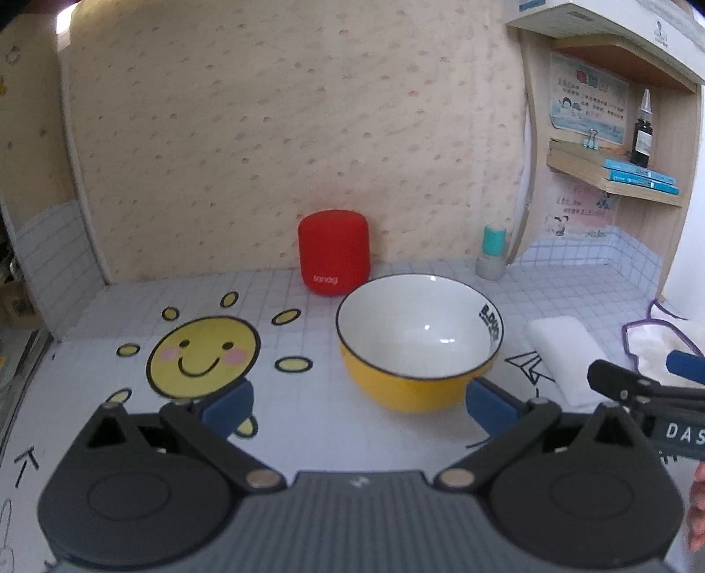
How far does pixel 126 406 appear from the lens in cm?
22.4

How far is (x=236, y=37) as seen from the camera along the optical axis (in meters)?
0.242

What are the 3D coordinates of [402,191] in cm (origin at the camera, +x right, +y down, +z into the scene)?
(5.0, -13.4, 36.7)

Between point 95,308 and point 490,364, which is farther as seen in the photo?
point 95,308

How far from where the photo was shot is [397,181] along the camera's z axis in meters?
0.359

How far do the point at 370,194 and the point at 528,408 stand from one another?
32.5cm

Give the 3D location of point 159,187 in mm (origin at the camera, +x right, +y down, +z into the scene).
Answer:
(-249, -146, 333)

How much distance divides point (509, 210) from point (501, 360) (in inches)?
8.52

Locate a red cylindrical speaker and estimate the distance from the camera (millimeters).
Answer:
(333,251), 328 millimeters

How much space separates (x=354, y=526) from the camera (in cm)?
4.5

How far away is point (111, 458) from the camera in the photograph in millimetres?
53

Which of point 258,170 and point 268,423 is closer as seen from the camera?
point 268,423

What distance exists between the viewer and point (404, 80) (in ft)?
0.947

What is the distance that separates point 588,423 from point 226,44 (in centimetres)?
41.0

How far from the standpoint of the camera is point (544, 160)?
0.324 m

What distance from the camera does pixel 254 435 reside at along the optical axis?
21.5 cm

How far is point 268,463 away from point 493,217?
0.373 meters

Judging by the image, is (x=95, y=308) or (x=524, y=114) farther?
(x=95, y=308)
